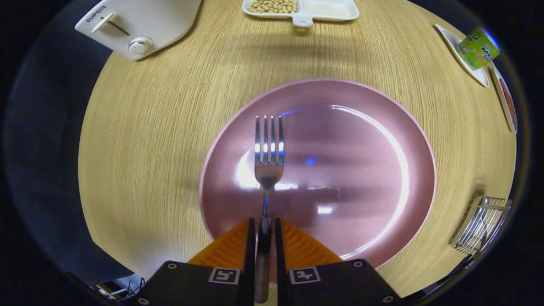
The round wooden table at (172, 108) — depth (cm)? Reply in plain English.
Seen from the camera, the round wooden table at (172, 108) lies at a depth of 18.0 centimeters.
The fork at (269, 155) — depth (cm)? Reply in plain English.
Seen from the camera, the fork at (269, 155) lies at a depth of 14.0 centimeters.
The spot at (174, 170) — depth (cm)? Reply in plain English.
Seen from the camera, the spot at (174, 170) lies at a depth of 17.6 centimeters.
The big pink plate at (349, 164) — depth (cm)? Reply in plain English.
Seen from the camera, the big pink plate at (349, 164) lies at a depth of 14.7 centimeters.
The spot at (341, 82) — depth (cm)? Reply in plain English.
Seen from the camera, the spot at (341, 82) lies at a depth of 12.6 centimeters.
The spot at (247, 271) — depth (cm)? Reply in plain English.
Seen from the camera, the spot at (247, 271) lies at a depth of 6.9 centimeters.
